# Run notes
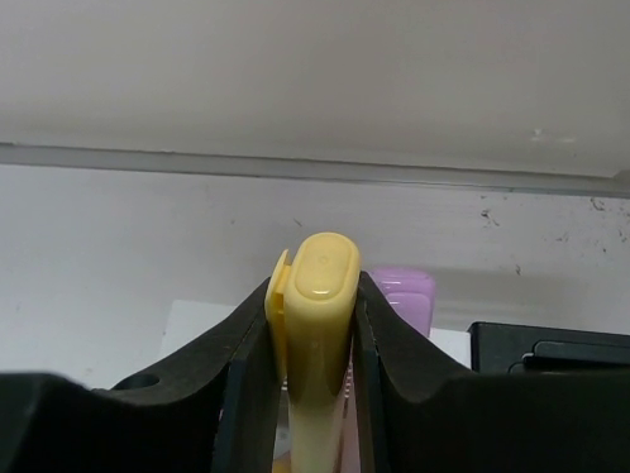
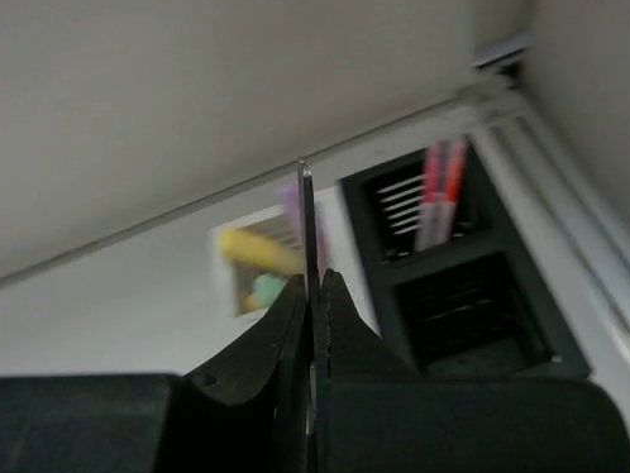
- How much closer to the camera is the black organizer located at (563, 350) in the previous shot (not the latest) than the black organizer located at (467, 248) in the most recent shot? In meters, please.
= 0.151
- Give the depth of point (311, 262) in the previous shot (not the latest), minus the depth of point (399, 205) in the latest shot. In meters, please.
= -0.278
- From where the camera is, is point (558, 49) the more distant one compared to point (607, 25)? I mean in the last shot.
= Yes
